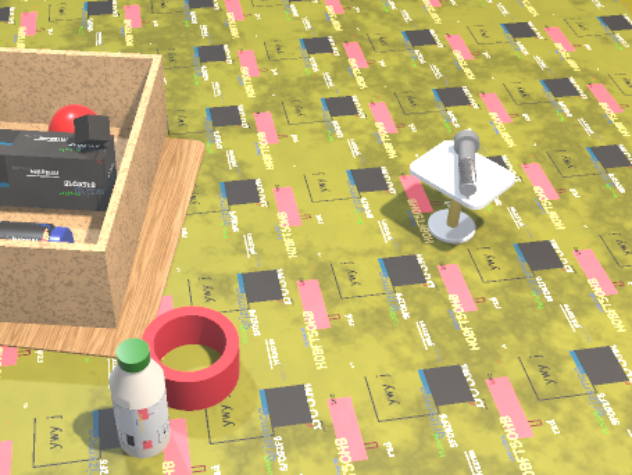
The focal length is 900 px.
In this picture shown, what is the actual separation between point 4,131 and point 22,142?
4.2cm

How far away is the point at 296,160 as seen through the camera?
1235 mm

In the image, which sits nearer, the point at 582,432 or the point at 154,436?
the point at 154,436

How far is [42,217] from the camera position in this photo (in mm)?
1119

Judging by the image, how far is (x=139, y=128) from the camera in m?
1.070

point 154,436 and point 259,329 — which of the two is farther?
point 259,329

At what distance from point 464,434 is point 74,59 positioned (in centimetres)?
69.8

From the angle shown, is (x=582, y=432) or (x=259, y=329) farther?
(x=259, y=329)

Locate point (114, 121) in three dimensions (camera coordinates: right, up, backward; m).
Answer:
(-0.285, 0.164, -1.256)

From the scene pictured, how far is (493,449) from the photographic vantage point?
0.911 meters

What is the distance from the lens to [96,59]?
1.186 metres

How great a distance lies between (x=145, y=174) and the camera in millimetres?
1117

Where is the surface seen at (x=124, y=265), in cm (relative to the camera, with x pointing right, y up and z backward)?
(-21.9, -3.3, -101.9)

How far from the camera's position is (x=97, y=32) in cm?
146.0

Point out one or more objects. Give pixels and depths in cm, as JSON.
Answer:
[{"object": "bottle", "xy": [139, 400], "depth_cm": 81.8}, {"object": "box", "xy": [32, 170], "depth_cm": 108.3}, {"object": "cube", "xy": [92, 129], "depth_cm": 106.5}]

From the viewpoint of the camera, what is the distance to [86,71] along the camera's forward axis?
120.0cm

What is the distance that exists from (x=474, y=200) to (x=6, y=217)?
578mm

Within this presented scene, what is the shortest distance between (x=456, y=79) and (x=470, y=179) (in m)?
0.409
